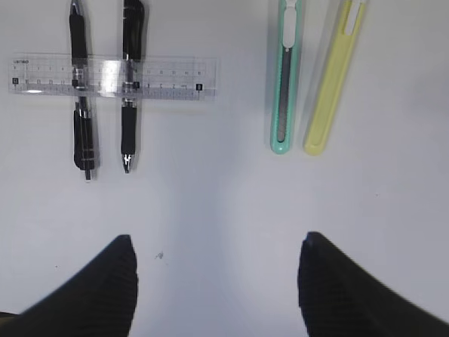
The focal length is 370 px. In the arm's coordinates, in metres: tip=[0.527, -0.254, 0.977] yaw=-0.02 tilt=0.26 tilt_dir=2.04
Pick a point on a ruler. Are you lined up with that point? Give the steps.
Ruler: pixel (112, 75)
Going straight down, the gripper lands at: (238, 152)
Error right in the picture ≈ -0.101 m
Error up in the picture ≈ 0.062 m
Picture right, in the arm's axes = (cos(yaw), sin(yaw)) = (cos(-0.02), sin(-0.02)) = (1.000, -0.020)
Picture up, in the arm's axes = (-sin(yaw), cos(yaw)) = (0.020, 1.000)
Move = error right * picture right + error up * picture up = -0.101 * (1.000, -0.020) + 0.062 * (0.020, 1.000) = (-0.100, 0.064) m
Goal = tip + move = (0.527, -0.254) + (-0.100, 0.064) = (0.427, -0.190) m
Distance to move = sqrt((-0.100)^2 + 0.064^2) = 0.119 m
Lined up (within 0.02 m)? 0.119 >= 0.02, so no
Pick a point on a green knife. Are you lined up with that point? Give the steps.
Green knife: pixel (284, 75)
Going straight down, the gripper lands at: (238, 152)
Error right in the picture ≈ 0.035 m
Error up in the picture ≈ 0.061 m
Picture right, in the arm's axes = (cos(yaw), sin(yaw)) = (cos(-0.02), sin(-0.02)) = (1.000, -0.020)
Picture up, in the arm's axes = (-sin(yaw), cos(yaw)) = (0.020, 1.000)
Move = error right * picture right + error up * picture up = 0.035 * (1.000, -0.020) + 0.061 * (0.020, 1.000) = (0.036, 0.060) m
Goal = tip + move = (0.527, -0.254) + (0.036, 0.060) = (0.563, -0.194) m
Distance to move = sqrt(0.036^2 + 0.060^2) = 0.070 m
Lined up (within 0.02 m)? 0.070 >= 0.02, so no
